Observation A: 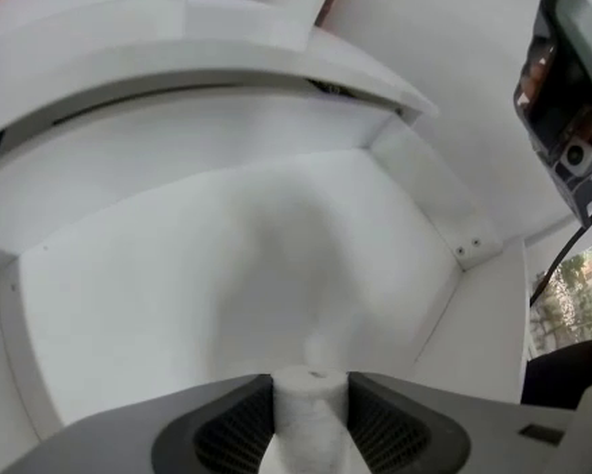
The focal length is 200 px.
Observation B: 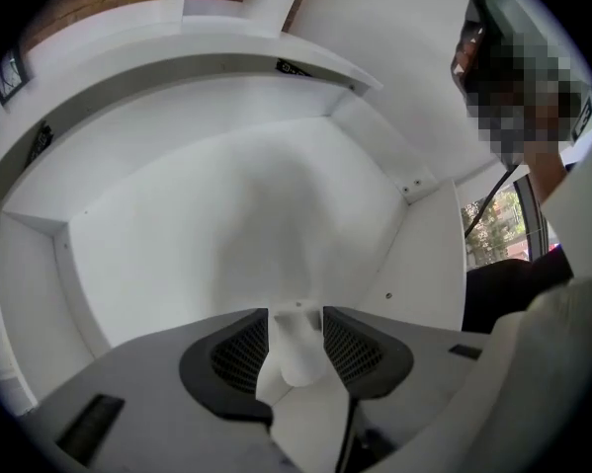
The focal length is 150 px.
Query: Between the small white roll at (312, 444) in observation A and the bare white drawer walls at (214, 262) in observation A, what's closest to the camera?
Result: The small white roll.
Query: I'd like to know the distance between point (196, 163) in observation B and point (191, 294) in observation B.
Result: 13.6 centimeters.
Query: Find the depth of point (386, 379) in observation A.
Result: 7.4 centimeters.
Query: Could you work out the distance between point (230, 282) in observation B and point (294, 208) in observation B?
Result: 10.5 centimeters.
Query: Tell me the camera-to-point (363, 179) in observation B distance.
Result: 22.8 centimeters.
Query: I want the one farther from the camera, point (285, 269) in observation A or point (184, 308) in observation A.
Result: Point (285, 269) in observation A.
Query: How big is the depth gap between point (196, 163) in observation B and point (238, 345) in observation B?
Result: 7.6 centimeters.
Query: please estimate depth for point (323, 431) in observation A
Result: 6.6 centimeters.
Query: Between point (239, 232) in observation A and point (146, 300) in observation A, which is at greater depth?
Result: Point (239, 232) in observation A.
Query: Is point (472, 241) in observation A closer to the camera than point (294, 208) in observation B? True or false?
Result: False.
